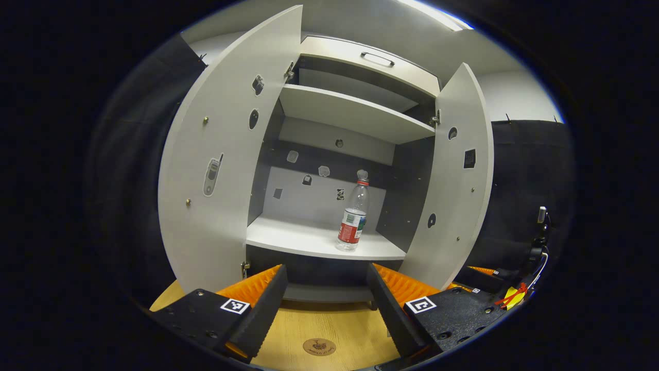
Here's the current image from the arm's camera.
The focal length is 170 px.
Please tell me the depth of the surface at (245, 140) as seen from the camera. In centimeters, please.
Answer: It's 25.0 cm away.
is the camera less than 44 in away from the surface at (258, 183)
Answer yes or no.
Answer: Yes
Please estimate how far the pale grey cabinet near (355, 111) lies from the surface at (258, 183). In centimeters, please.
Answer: Roughly 39.3 cm in a straight line.
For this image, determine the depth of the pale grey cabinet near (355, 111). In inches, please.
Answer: It's about 17.8 in away.
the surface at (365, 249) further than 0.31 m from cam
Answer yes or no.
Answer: Yes
